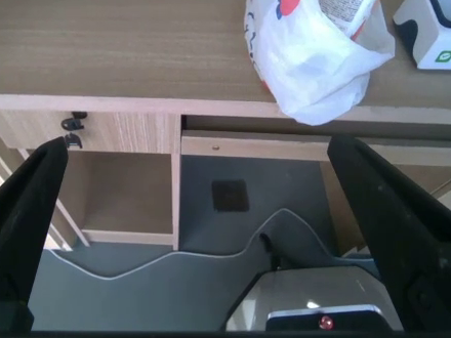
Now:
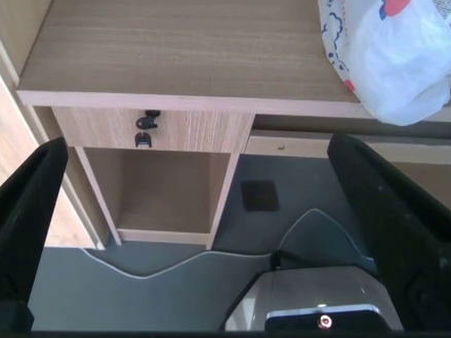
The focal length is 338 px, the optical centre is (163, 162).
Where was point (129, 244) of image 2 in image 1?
[97, 245]
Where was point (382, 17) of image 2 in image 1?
[279, 17]
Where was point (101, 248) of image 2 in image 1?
[69, 249]
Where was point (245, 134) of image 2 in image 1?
[176, 135]
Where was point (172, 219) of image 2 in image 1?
[137, 220]
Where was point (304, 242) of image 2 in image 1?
[272, 242]
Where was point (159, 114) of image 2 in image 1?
[86, 115]
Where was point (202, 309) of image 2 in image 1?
[166, 310]
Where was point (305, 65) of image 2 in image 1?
[229, 65]
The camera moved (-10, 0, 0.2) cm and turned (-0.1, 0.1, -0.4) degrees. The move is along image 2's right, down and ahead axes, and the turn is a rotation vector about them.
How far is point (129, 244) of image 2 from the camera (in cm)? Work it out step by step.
In image 1: (97, 245)
Lens distortion: small
Corrected for the turn = (97, 245) rotated by (0.1, -0.1, 0.4) degrees = (96, 244)
Disparity in x = 96 - 129 = -33 px
Pixels from centre = 96 - 163 = -67 px
Depth = (focal length * move right - pixels from centre * move ahead) / disparity = (338 * (-10) - (-67) * 0.2) / (-33) = (-3380 - (-13.4)) / (-33) = -3366.6 / (-33) = 102.0 cm
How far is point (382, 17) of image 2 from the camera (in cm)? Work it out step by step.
In image 1: (279, 17)
Lens distortion: small
Corrected for the turn = (279, 17) rotated by (0.1, -0.1, 0.4) degrees = (279, 17)
Disparity in x = 279 - 382 = -103 px
Pixels from centre = 279 - 163 = 116 px
Depth = (focal length * move right - pixels from centre * move ahead) / disparity = (338 * (-10) - 116 * 0.2) / (-103) = (-3380 - 23.2) / (-103) = -3403.2 / (-103) = 33.0 cm
